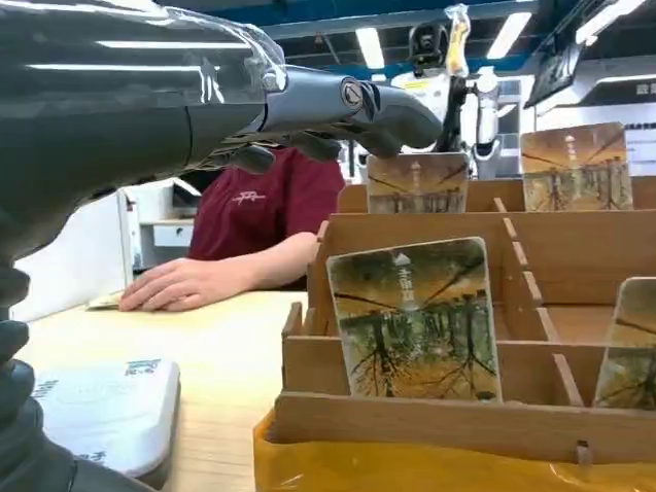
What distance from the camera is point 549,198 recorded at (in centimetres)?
24.1

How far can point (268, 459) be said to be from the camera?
0.14 m

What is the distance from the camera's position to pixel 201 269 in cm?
56.5

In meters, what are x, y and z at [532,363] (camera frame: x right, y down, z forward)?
(0.071, 0.041, 0.152)

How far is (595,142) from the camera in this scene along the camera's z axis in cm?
23.8

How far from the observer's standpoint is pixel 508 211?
256 millimetres

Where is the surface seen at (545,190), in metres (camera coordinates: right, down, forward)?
(0.119, -0.030, 0.242)

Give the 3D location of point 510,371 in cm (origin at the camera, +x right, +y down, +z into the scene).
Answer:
(6.4, 4.4, 15.4)

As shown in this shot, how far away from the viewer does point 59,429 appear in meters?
0.20

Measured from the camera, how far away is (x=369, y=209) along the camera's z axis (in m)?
0.25

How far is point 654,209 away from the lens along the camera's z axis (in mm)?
220

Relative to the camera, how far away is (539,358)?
152 millimetres
